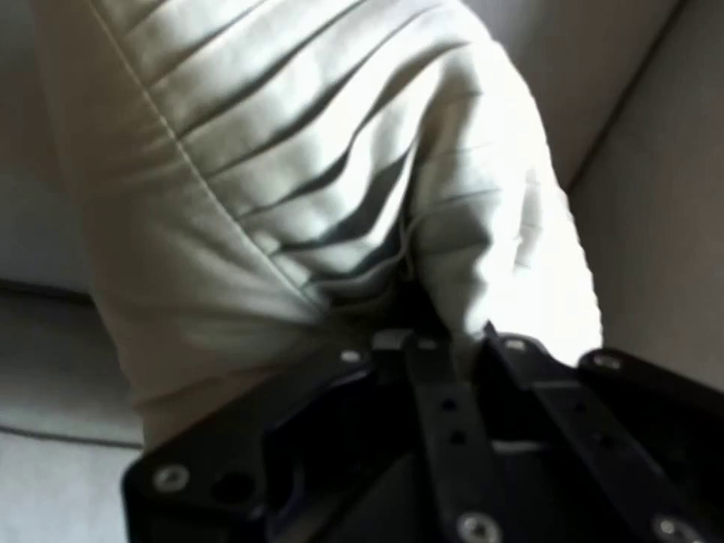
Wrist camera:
Query: I want to know how far the point at (7, 492) is from the point at (81, 365). In centimeters, please. No need to be exact.
Result: 7
Query: Order the point at (695, 404) and the point at (611, 182) by distance to the camera: which is closest?
Result: point at (695, 404)
Query: Distance of the point at (7, 492) from the lens in centimeters? No need to be exact.
Result: 28
Query: distance the point at (523, 511) and the point at (611, 182)
In centimeters, please. No need to be exact.
Result: 36
Query: Could you estimate how far the point at (81, 365) is from the camera in centimeters? No need to be exact.
Result: 30
Query: Find the distance between the point at (523, 511) and the camera. In centimeters, please. No need to be exact.
Result: 8
Query: Compute the depth of the point at (648, 243) in camera coordinates. In centimeters, please. No need to be exact.
Result: 36
Query: Depth of the point at (630, 198) from the viewer in centimeters? No need to be exact.
Result: 38
